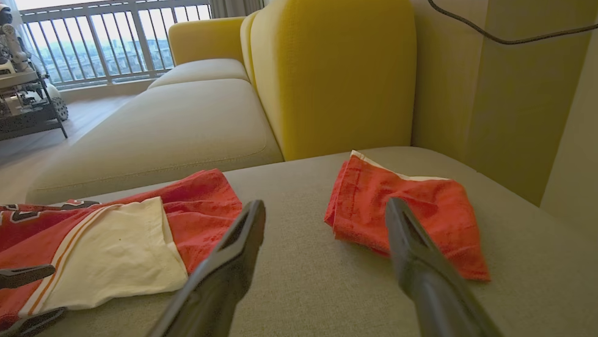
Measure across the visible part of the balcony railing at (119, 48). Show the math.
True span ≈ 72.9 cm
Endpoints: (114, 1), (123, 80)
Apparent span = √((123 - 114)² + (80 - 1)²) = 80 px
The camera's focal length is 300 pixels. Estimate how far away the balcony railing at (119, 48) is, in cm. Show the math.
Depth = focal length × true span / apparent span = 300 × 72.9 / 80 = 273.4 cm
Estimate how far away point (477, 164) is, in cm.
50.5
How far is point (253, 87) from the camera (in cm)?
131.1
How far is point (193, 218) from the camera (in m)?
0.319
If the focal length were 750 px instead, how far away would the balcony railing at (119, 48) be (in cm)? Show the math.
Depth = focal length × true span / apparent span = 750 × 72.9 / 80 = 683.4 cm
